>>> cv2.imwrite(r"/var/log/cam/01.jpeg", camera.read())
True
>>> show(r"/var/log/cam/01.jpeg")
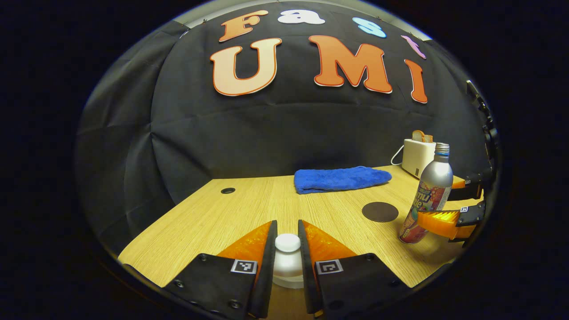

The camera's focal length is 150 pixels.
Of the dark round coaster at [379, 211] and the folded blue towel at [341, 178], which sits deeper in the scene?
folded blue towel

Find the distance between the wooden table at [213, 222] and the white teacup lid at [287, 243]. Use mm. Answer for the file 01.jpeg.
288

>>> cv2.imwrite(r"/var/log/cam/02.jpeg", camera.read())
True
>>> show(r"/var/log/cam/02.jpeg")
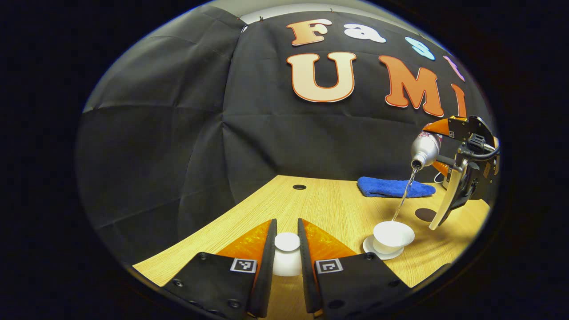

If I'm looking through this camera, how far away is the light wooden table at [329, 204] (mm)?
438

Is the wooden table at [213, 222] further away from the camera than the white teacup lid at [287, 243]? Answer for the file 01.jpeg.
yes

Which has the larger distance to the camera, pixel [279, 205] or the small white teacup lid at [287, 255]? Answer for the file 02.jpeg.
pixel [279, 205]

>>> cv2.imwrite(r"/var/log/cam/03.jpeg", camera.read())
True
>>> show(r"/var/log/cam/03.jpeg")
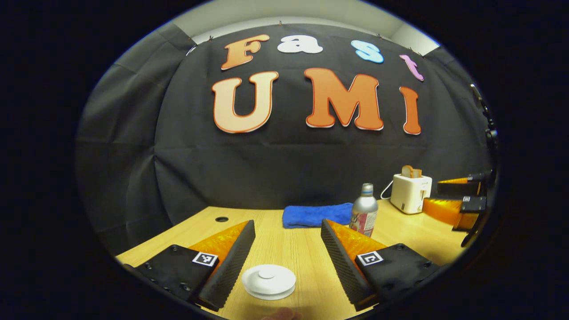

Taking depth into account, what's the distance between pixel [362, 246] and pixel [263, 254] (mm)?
321

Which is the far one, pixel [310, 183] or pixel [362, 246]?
pixel [310, 183]

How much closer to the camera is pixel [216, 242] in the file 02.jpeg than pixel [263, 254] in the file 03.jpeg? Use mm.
77

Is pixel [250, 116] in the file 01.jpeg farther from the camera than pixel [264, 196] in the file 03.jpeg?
no

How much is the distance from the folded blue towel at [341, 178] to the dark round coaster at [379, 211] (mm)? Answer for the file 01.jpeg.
212

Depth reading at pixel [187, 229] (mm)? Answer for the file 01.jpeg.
255

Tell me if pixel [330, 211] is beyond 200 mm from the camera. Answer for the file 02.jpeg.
yes

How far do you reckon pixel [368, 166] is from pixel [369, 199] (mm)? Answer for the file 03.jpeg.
383

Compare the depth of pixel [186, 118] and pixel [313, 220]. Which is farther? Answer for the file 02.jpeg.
pixel [186, 118]

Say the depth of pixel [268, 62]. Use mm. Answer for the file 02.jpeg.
556

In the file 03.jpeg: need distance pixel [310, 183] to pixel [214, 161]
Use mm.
456

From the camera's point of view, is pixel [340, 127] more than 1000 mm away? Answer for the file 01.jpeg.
no

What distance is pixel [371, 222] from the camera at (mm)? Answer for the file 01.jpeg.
248

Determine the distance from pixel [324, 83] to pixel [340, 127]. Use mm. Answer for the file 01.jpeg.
216

